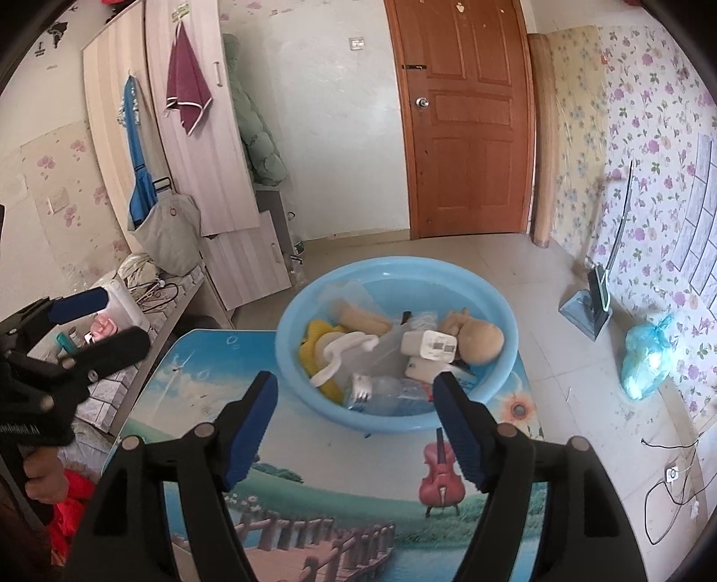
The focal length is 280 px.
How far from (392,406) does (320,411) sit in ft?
0.182

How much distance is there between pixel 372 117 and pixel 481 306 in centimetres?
138.8

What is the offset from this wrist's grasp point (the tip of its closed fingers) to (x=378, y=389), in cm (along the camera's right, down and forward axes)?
(1.7, 3.0, 7.4)

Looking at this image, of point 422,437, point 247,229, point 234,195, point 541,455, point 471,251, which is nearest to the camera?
point 541,455

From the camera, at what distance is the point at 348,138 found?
1.323m

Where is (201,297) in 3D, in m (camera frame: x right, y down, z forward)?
(-0.667, -0.022, 1.068)

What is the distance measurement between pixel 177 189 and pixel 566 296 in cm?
181.8

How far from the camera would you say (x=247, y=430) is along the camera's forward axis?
77 millimetres

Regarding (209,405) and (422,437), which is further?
(209,405)

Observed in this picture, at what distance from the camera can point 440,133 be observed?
128.3 cm

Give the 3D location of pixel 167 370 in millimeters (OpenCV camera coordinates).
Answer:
(-318, 114, 378)

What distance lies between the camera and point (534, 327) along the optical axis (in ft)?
3.309

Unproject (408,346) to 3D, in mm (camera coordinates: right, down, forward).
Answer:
(52, 42, 263)

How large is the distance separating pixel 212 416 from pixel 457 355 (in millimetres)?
306

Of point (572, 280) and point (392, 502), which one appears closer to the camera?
point (392, 502)

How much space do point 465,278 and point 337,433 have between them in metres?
0.235

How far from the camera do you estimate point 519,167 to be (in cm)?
135.9

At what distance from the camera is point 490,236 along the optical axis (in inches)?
64.78

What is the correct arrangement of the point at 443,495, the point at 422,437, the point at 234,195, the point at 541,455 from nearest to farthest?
the point at 541,455 < the point at 443,495 < the point at 422,437 < the point at 234,195

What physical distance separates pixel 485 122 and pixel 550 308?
1092 millimetres

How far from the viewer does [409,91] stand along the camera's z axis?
1.138 metres

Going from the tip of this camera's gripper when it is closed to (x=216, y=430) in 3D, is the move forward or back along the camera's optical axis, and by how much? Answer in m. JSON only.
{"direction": "back", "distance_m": 0.059}

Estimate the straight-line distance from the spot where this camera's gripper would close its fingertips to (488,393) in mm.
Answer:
122

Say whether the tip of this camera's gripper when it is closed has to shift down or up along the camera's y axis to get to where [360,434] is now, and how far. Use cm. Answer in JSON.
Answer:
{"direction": "down", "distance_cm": 10.3}

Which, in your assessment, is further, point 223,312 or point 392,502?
point 223,312

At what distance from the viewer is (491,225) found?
1627 millimetres

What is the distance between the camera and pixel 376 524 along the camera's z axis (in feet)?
0.618
